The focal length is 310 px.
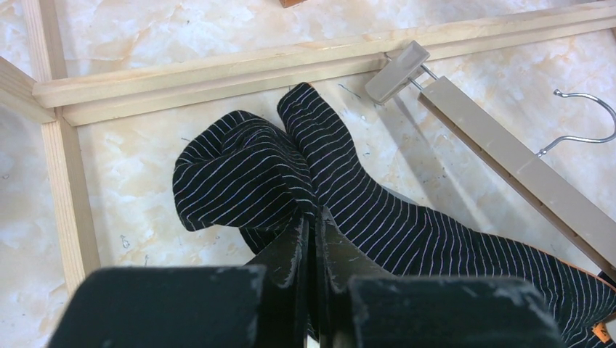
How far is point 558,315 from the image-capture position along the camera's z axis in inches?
8.50

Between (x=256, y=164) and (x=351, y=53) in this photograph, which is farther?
(x=351, y=53)

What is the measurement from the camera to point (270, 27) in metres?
0.294

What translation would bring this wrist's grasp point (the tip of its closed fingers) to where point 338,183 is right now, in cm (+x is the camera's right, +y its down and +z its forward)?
(1.7, -1.3, 5.9)

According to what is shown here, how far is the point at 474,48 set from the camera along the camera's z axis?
12.83 inches

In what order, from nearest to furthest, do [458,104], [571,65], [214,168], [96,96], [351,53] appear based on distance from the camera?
[214,168] → [96,96] → [458,104] → [351,53] → [571,65]

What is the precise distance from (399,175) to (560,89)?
22.2 cm

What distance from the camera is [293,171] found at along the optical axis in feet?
0.562

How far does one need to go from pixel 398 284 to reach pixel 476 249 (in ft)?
0.743

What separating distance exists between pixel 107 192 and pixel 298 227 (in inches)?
7.86

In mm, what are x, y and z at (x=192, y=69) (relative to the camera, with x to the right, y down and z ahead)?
(-87, -75, 224)

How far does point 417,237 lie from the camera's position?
22.6cm

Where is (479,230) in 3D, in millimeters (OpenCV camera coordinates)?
(155, 53, 290)

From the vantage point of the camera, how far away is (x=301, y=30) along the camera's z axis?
299 millimetres

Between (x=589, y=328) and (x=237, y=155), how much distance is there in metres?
0.274

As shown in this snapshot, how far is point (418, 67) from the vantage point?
24.9 cm

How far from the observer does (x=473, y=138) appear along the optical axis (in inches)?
8.99

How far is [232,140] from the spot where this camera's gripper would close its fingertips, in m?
0.079

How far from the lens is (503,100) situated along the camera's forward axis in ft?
1.064

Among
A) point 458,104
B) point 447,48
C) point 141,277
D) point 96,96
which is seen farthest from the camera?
point 447,48

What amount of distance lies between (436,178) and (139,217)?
256 millimetres

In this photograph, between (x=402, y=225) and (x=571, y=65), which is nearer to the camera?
(x=402, y=225)

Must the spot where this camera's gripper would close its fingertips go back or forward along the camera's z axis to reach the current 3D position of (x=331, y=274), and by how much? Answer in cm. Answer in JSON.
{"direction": "back", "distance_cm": 7.7}

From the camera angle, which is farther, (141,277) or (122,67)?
(122,67)

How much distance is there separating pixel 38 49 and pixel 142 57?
0.068 meters

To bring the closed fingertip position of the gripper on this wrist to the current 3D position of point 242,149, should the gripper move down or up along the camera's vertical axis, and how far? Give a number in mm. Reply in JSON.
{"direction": "up", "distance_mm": 33}

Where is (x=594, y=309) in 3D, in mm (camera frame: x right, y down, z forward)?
(196, 95, 216)
